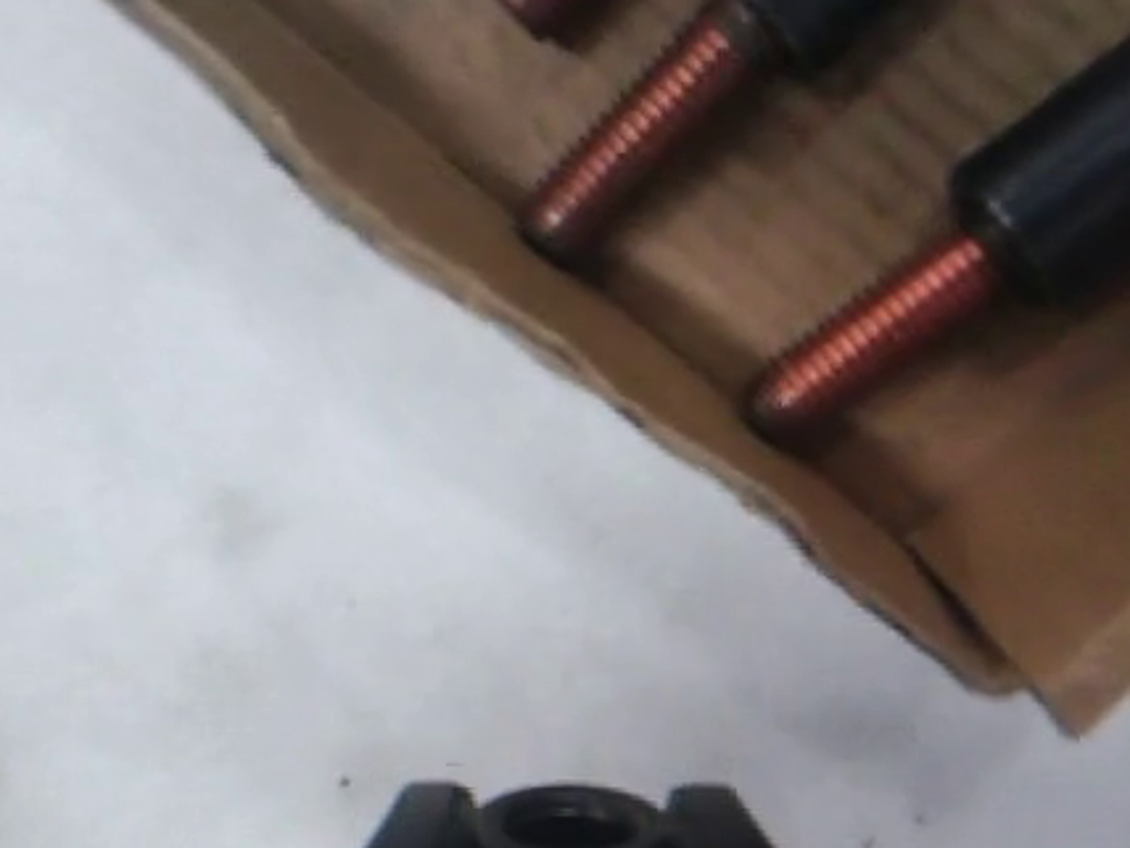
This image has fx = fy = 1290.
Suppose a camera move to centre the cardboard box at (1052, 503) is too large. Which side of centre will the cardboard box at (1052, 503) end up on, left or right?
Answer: left
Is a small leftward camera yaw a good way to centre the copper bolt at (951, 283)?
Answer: no
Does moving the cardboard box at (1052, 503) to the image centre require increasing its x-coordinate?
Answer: no
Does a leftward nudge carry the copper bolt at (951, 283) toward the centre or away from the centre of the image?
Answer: toward the centre
